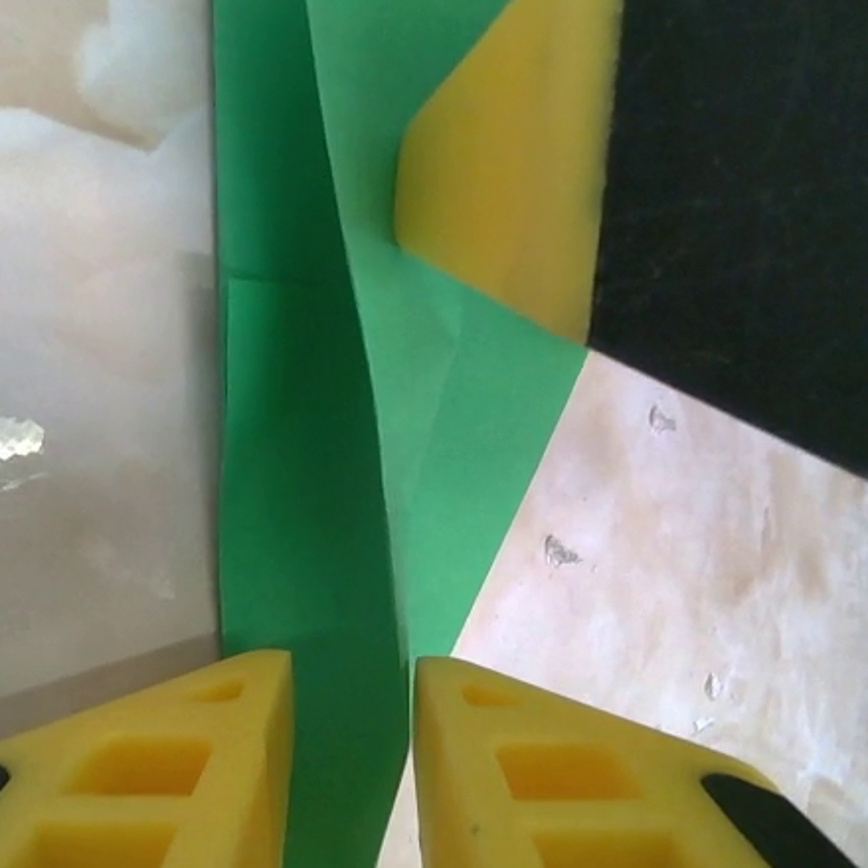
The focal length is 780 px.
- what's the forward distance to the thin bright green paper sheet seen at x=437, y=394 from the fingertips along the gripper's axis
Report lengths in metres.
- 0.045 metres in the pointing direction.
